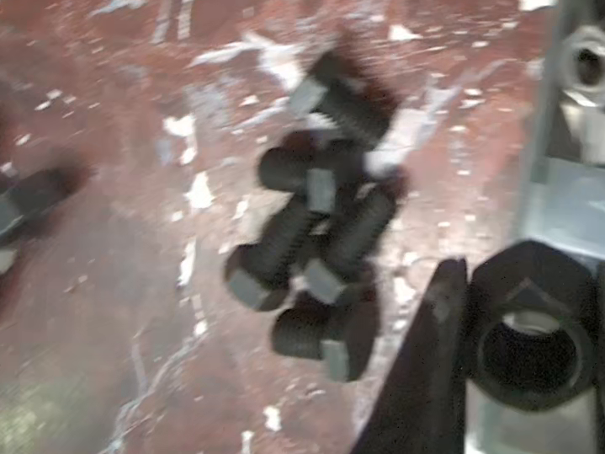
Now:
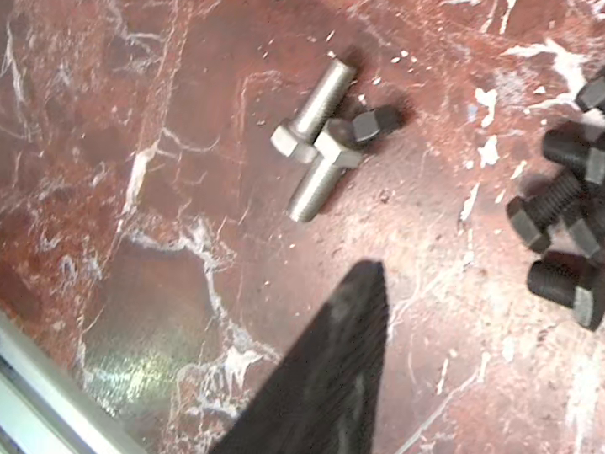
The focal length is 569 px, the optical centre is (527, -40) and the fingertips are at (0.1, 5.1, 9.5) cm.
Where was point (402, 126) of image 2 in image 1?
[72, 193]
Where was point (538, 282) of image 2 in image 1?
[285, 340]
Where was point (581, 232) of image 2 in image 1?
[317, 275]
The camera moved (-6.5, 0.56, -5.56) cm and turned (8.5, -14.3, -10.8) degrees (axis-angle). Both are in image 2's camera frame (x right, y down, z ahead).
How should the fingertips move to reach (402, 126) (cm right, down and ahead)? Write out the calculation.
Same point in image 1: (72, 193)
Lens distortion: small
With the camera's turn undone = (72, 193) rotated by (-8.5, 14.3, 10.8) degrees = (214, 181)
Parallax in x = 214 - 402 = -188 px
Pixels from centre = 214 - 527 = -313 px
Depth = (focal length * move right - pixels from centre * move ahead) / parallax = (569 * (-6.5) - (-313) * (-5.56)) / (-188) = (-3698.5 - 1740.28) / (-188) = -5438.78 / (-188) = 28.9 cm
Right of the camera ≈ -6.3 cm
Down from the camera ≈ 7.9 cm
Offset = (right, down, depth) - fingertips = (-6.3, 7.9, 28.9) - (0.1, 5.1, 9.5) = (-6.4, 2.8, 19.4) cm
Would closing now pinch that exact spot? no
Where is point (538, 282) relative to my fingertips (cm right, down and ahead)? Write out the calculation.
Same point in image 1: (285, 340)
Lens distortion: small
With the camera's turn undone = (285, 340) rotated by (-8.5, 14.3, 10.8) degrees = (348, 391)
Parallax in x = 348 - 538 = -190 px
Pixels from centre = 348 - 527 = -179 px
Depth = (focal length * move right - pixels from centre * move ahead) / parallax = (569 * (-6.5) - (-179) * (-5.56)) / (-190) = (-3698.5 - 995.24) / (-190) = -4693.74 / (-190) = 24.7 cm
Right of the camera ≈ 0.5 cm
Down from the camera ≈ 13.1 cm
Offset = (right, down, depth) - fingertips = (0.5, 13.1, 24.7) - (0.1, 5.1, 9.5) = (0.4, 8.0, 15.2) cm
Would closing now pinch that exact spot? no
